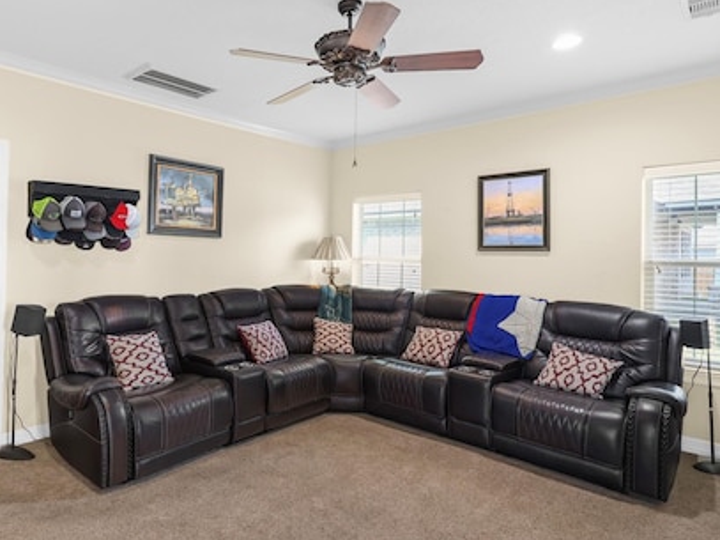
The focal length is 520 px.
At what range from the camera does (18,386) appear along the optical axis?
345 cm

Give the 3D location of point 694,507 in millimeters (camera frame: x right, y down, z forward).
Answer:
(1846, 1334, 3283)

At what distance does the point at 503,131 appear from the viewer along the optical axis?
5.00 metres

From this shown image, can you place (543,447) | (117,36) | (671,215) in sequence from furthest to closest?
(671,215)
(543,447)
(117,36)

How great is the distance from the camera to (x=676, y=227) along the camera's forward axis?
14.1 feet

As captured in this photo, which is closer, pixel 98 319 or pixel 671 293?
pixel 98 319

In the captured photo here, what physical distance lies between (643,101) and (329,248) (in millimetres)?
3049

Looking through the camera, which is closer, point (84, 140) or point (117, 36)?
point (117, 36)

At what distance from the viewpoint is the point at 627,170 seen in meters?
4.40

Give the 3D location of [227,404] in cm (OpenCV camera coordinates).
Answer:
(-96, 96, 360)

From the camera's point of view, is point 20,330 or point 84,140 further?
point 84,140

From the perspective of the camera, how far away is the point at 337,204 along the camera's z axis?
6.26 meters

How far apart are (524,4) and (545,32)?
1.49 feet

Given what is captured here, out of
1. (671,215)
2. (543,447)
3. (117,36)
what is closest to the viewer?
(117,36)

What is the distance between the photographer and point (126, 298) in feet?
12.5

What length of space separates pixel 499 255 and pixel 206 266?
2770 millimetres

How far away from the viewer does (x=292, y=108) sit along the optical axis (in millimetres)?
4753

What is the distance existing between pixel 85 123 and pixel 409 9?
2.61 metres

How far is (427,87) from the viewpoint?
4.28 metres

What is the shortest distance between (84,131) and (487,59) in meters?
3.08

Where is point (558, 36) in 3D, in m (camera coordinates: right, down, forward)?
(1.20, -1.46, 3.41)

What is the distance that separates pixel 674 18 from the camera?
10.6 ft

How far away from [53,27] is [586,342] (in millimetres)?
4298
